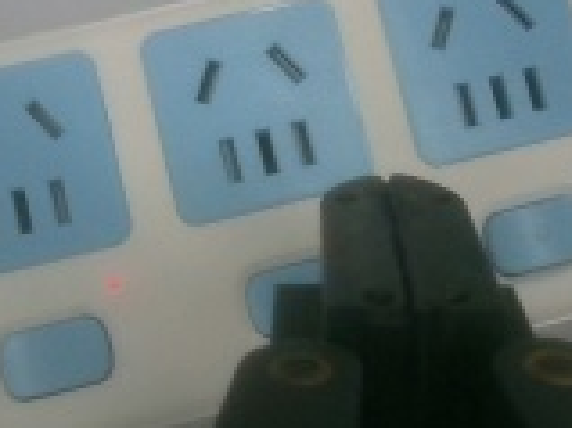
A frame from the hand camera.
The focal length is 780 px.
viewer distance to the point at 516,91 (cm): 13.6
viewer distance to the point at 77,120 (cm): 13.4
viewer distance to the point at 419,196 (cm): 9.3
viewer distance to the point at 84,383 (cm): 13.1
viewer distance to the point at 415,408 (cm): 7.9
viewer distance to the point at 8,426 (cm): 13.1
